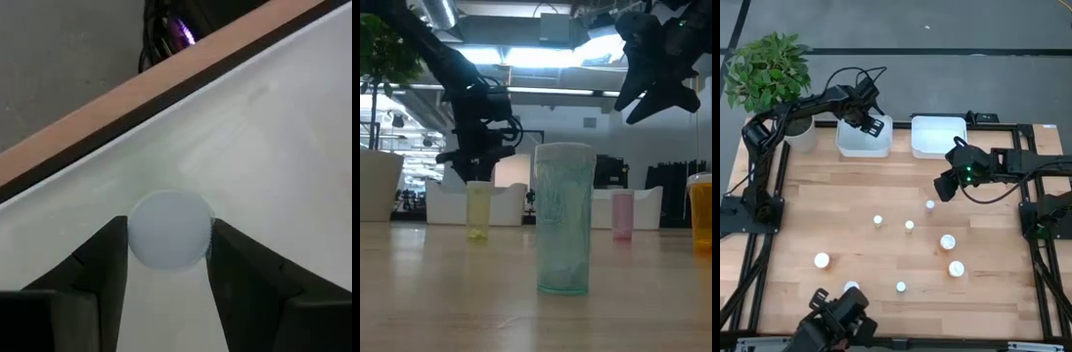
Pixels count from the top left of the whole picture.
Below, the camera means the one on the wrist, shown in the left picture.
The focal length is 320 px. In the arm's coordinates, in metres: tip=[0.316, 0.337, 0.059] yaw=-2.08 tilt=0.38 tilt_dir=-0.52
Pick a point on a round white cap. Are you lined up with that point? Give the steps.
Round white cap: at (166, 228)
Going straight down, the gripper lands at: (170, 234)
Error right in the image ~ -0.002 m
Error up in the image ~ 0.004 m
Image right, in the arm's axes = (cos(yaw), sin(yaw)) = (cos(-2.08), sin(-2.08)) = (-0.487, -0.873)
Image up, in the arm's axes = (-sin(yaw), cos(yaw)) = (0.873, -0.487)
Move = error right * image right + error up * image up = -0.002 * (-0.487, -0.873) + 0.004 * (0.873, -0.487) = (0.004, 0.000) m
Target = tip + move = (0.316, 0.337) + (0.004, 0.000) = (0.320, 0.337) m
Distance to move = sqrt(0.004**2 + 0.000**2) = 0.004 m
Lined up (within 0.02 m)? 0.004 < 0.02, so yes
